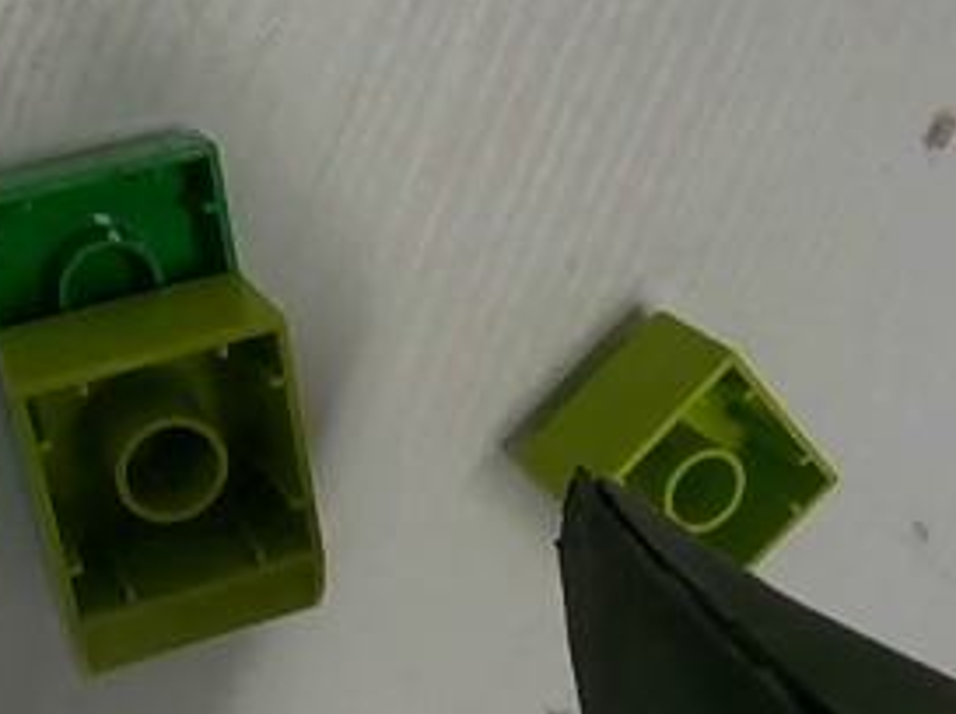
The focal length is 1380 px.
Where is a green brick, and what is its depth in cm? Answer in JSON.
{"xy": [155, 404], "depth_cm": 15.6}
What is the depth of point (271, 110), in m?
0.179
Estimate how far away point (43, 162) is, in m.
0.172
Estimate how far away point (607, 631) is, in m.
0.127
